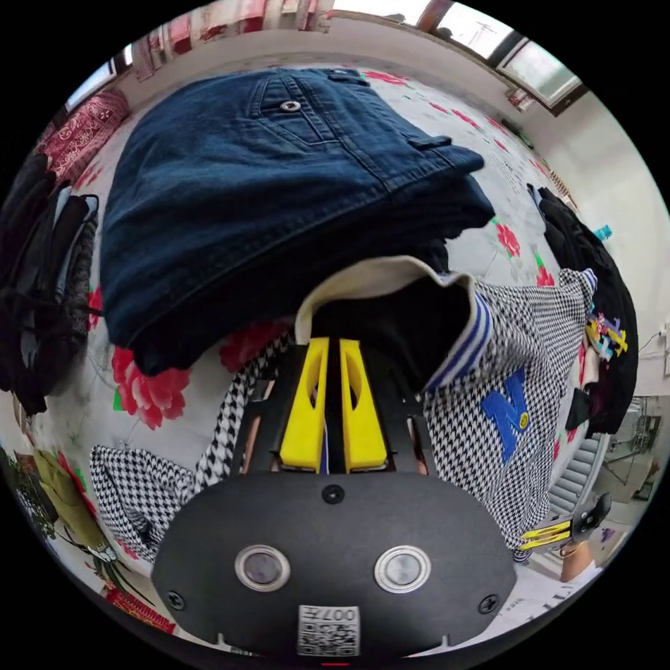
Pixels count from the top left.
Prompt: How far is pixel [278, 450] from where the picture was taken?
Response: 6.2 centimetres

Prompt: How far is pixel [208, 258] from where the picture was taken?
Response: 7.5 centimetres

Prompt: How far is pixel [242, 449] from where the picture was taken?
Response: 6.1 centimetres

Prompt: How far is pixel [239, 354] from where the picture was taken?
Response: 16.1 centimetres

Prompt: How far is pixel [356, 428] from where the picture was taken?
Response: 7.1 centimetres

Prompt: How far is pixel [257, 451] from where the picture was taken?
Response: 6.0 centimetres

